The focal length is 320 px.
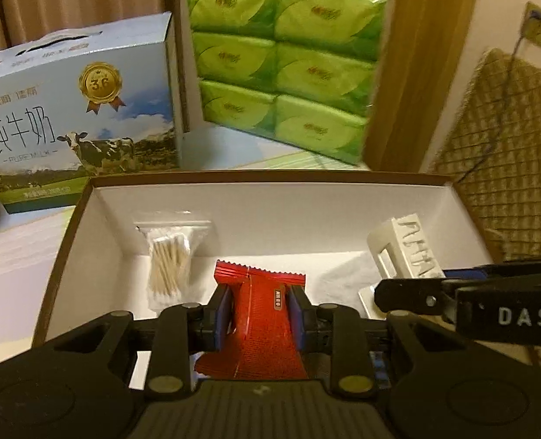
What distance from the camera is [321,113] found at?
0.420 meters

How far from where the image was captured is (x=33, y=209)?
362 mm

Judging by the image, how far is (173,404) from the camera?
54 millimetres

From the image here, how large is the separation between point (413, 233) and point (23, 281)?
39.4 cm

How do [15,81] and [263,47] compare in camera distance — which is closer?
[15,81]

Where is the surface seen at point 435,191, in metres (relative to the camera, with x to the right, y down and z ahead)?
(0.162, -0.027, 0.290)

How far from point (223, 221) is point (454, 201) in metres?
0.223

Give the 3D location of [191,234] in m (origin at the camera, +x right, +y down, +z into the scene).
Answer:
(-0.073, 0.014, 0.294)

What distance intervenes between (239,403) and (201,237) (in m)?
0.250

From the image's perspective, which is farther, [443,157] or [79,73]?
[443,157]

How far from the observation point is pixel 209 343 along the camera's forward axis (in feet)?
0.326

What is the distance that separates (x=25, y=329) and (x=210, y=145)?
1.186 feet

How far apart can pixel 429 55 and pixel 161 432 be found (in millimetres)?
790

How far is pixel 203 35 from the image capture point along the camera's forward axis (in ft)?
1.295

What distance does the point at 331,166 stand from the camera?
0.460 metres

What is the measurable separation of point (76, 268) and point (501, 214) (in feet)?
2.597

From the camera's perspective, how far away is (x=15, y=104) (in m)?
0.252

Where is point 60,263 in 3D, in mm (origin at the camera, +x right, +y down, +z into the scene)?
(-150, 32, 197)

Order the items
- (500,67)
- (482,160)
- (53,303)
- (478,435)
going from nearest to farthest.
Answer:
(478,435)
(53,303)
(500,67)
(482,160)

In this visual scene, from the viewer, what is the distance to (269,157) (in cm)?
46.7

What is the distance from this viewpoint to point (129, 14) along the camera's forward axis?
0.937 meters

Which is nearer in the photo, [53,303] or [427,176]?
[53,303]

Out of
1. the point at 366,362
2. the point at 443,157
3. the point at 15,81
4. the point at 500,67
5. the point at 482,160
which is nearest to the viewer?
the point at 366,362
